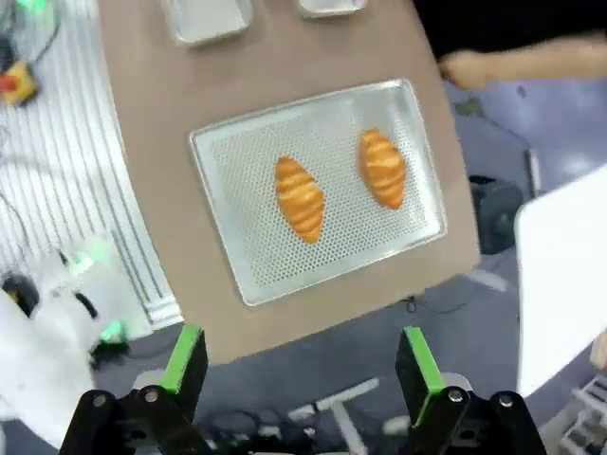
<question>Range to the point at (510, 177)?</question>
<answer>170 centimeters</answer>
<question>Range to the point at (379, 438)?</question>
<answer>184 centimeters</answer>
<question>Range to the point at (560, 51)?</question>
<answer>44 centimeters</answer>
<question>Range to the point at (220, 392)?</question>
<answer>157 centimeters</answer>
